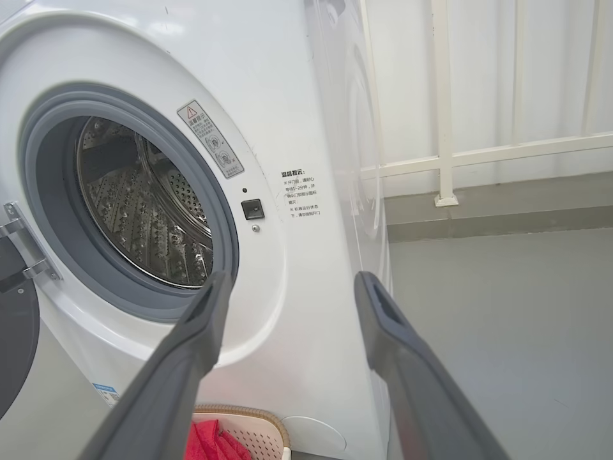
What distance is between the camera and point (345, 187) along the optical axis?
0.978 feet

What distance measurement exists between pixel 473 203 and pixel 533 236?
19.9 centimetres

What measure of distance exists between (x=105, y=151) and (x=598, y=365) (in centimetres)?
102.5

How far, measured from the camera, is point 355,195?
34.9cm

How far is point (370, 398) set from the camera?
15.58 inches

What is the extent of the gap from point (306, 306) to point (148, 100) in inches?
10.74

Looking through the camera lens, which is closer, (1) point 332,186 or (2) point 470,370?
(1) point 332,186

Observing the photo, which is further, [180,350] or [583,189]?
[583,189]

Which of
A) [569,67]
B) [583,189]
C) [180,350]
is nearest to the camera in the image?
[180,350]

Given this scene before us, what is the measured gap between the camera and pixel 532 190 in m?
1.071

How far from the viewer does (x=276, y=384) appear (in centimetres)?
43.4

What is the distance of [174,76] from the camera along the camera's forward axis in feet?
0.932

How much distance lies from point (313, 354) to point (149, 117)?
326mm

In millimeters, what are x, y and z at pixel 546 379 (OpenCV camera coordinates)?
(431, 268, 576)

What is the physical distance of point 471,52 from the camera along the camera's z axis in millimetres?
915

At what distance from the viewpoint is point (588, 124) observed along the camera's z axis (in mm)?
919

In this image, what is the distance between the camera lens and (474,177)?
3.724ft

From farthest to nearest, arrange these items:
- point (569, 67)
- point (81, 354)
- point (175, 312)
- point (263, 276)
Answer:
point (569, 67), point (81, 354), point (175, 312), point (263, 276)

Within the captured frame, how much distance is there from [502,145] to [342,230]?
95.9 cm

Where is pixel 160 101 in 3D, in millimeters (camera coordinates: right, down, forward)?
(-145, -129, 302)

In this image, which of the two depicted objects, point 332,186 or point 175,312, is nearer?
point 332,186

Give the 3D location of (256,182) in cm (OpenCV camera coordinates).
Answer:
(-5.0, -4.8, 31.5)

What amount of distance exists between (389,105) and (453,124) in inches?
8.09
